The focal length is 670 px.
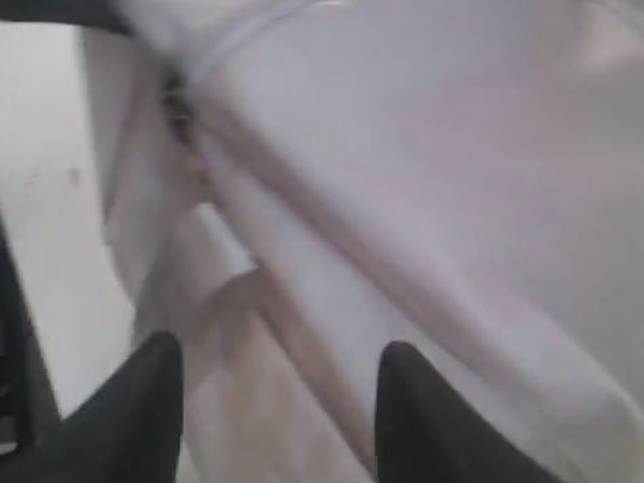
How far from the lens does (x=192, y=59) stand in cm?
26.1

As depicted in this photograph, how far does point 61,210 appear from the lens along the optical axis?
18.72 inches

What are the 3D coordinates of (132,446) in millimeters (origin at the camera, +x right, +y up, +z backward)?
(-24, -26, -84)

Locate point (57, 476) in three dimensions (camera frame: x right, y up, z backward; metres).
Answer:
(-0.028, -0.025, -0.072)

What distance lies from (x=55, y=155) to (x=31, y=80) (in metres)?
0.089

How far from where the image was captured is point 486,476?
79 mm

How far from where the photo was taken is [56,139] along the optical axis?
20.10 inches

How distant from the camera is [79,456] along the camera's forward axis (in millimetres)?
77

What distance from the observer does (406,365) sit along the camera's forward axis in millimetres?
108

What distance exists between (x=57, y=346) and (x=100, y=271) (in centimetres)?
5.5

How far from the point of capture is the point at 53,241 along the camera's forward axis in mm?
463

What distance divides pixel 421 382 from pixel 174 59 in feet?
0.656

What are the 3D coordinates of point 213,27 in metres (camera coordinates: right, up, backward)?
(-0.044, 0.086, -0.264)

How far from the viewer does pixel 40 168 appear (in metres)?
0.498

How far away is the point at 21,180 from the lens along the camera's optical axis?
49.6cm
